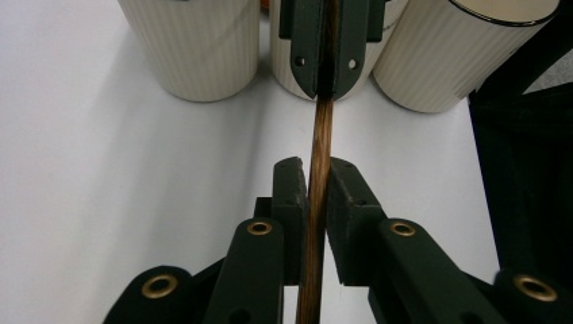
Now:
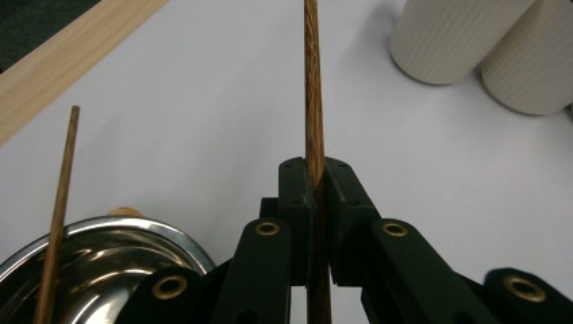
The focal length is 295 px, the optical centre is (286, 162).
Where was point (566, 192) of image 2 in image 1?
[382, 183]
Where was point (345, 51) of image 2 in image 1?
[100, 91]
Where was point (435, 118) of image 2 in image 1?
[226, 144]
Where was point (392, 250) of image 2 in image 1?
on the gripper
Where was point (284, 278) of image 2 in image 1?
on the gripper
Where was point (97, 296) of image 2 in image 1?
out of view
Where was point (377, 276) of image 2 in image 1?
on the gripper
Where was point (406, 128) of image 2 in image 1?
[190, 173]
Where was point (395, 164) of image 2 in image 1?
[180, 228]
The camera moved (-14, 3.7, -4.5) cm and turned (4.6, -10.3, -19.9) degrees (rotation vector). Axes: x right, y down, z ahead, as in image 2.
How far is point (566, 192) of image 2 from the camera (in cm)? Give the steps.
Same point in image 1: (382, 183)
Lens distortion: small
Corrected for the turn = (382, 183) rotated by (-4.6, 10.3, 19.9) degrees = (427, 253)
Parallax in x = 427 − 566 = -139 px
Pixels from centre = 427 − 286 = 141 px
Depth = (focal length × move right − pixels from centre × move ahead) ÷ parallax = (295 × (-14) − 141 × (-4.5)) ÷ (-139) = (-4130 − (-634.5)) ÷ (-139) = -3495.5 ÷ (-139) = 25.1 cm
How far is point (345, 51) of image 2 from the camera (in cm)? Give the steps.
Same point in image 1: (100, 91)
Lens distortion: small
Corrected for the turn = (100, 91) rotated by (-4.6, 10.3, 19.9) degrees = (196, 76)
Parallax in x = 196 − 345 = -149 px
Pixels from centre = 196 − 286 = -90 px
Depth = (focal length × move right − pixels from centre × move ahead) ÷ parallax = (295 × (-14) − (-90) × (-4.5)) ÷ (-149) = (-4130 − 405) ÷ (-149) = -4535 ÷ (-149) = 30.4 cm
